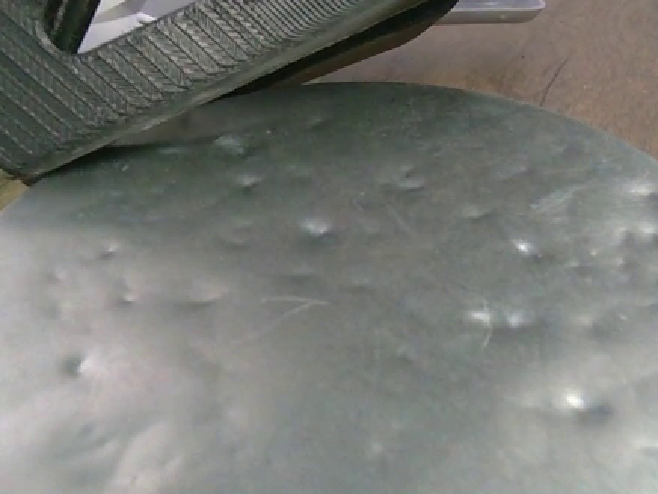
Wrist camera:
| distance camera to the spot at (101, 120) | 7.2cm |
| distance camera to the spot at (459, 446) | 4.9cm |
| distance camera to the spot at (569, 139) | 7.6cm |
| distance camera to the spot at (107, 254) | 6.5cm |
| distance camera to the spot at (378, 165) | 7.5cm |
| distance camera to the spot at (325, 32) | 7.2cm |
